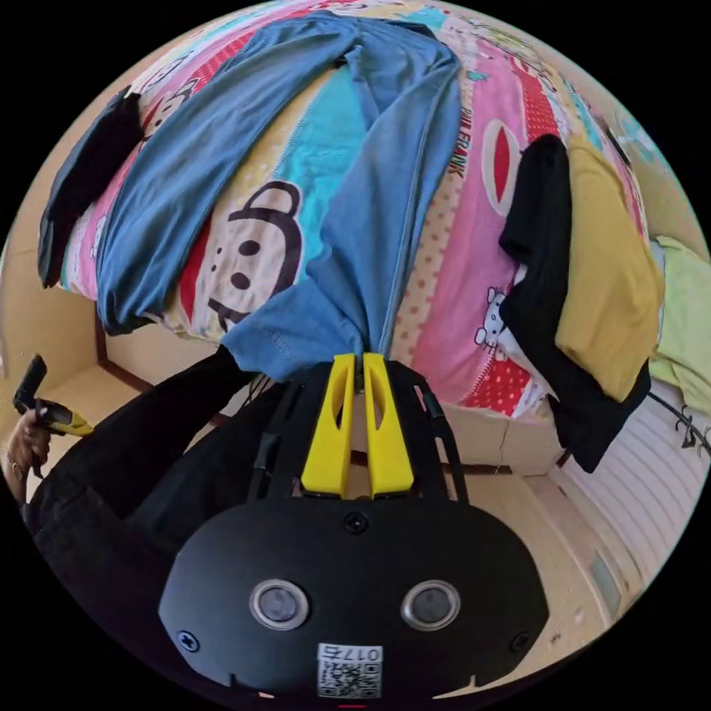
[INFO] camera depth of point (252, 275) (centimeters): 19.3
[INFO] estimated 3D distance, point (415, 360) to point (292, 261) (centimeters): 17.5
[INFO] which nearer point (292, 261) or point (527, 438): point (292, 261)
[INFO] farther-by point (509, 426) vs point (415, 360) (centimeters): 82.8
